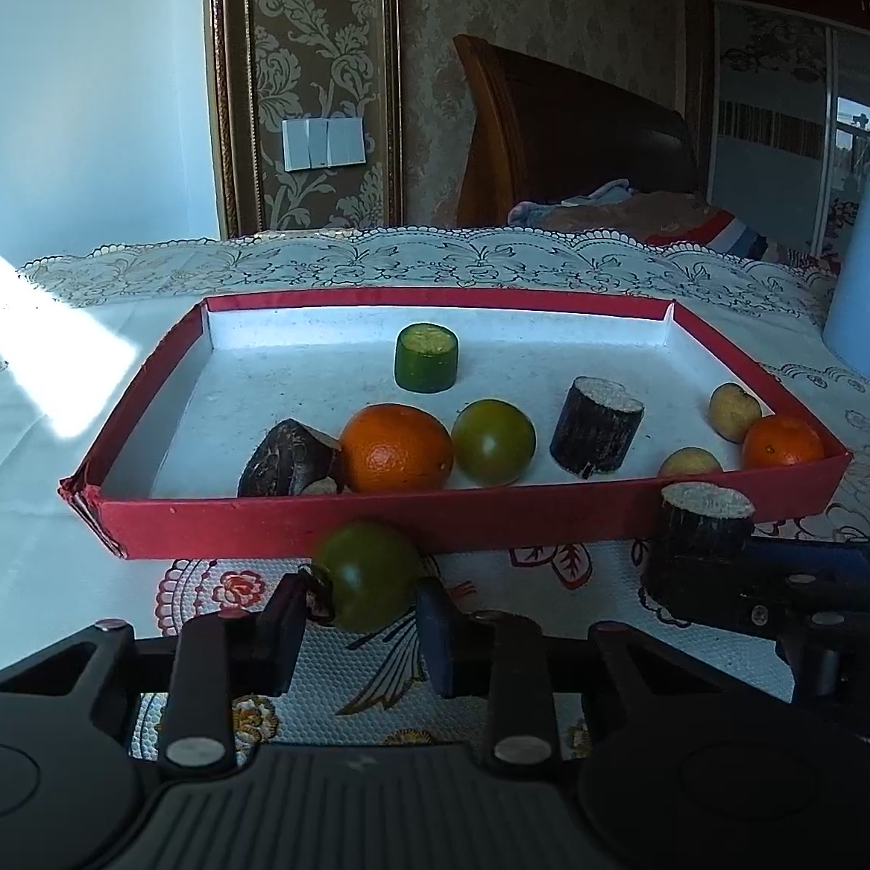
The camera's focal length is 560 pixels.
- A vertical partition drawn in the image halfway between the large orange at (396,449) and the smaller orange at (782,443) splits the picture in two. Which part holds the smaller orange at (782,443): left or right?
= right
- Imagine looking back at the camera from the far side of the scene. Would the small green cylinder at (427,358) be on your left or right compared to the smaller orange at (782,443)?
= right
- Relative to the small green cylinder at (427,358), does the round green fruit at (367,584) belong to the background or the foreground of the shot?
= the foreground
